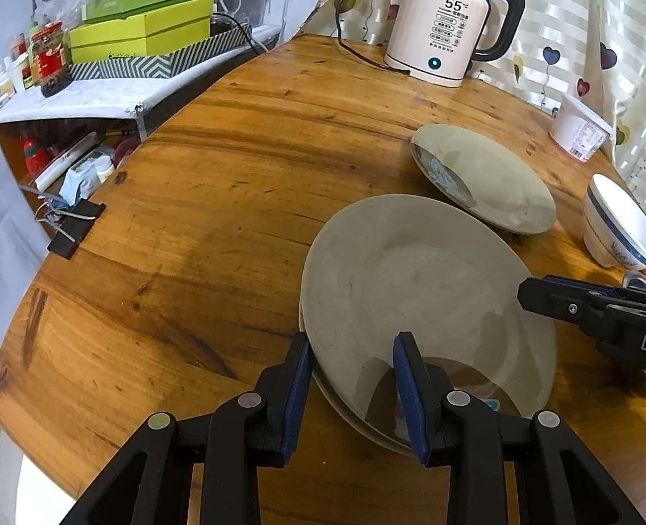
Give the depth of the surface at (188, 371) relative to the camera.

133 mm from the camera.

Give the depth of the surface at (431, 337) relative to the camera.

144 mm from the camera.

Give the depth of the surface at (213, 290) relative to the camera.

160 mm from the camera.

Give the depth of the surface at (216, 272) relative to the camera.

167 mm from the camera.

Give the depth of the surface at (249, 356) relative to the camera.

142 mm from the camera.

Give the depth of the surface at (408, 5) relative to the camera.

340 mm from the camera.

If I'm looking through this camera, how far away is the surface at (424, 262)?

Estimated at 167 mm.

